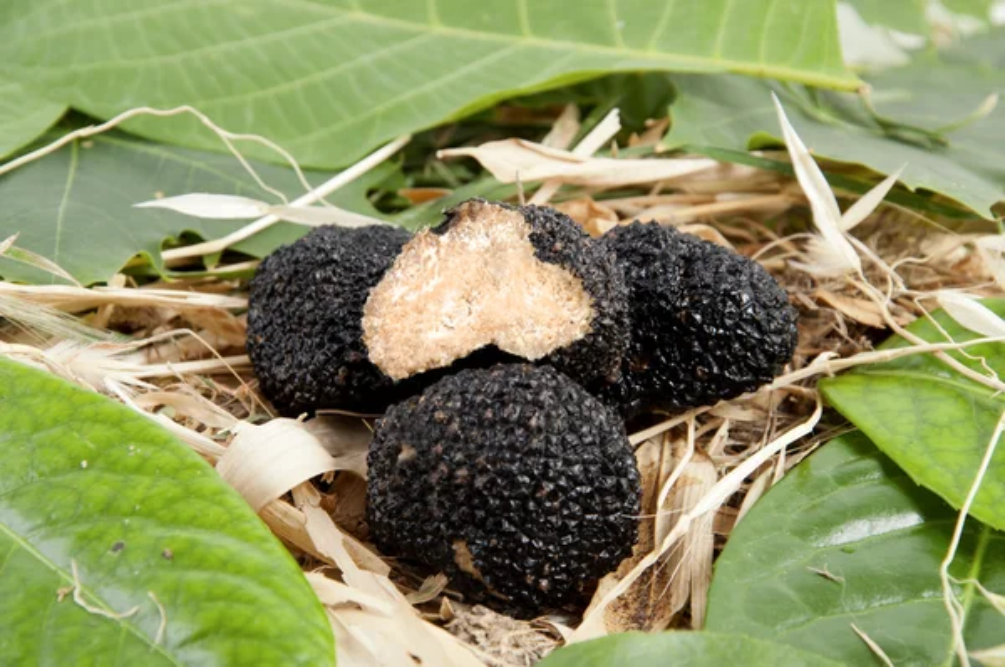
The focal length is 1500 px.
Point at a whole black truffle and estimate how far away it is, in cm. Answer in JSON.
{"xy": [505, 485], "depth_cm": 20.7}
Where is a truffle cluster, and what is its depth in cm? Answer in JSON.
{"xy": [479, 396], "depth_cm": 21.2}
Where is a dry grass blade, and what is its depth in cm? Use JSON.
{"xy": [297, 201], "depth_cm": 27.6}
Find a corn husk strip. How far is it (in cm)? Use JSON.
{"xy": [572, 166], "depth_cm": 27.8}
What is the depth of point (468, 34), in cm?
29.5
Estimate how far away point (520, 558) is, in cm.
20.9
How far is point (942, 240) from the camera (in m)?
0.288
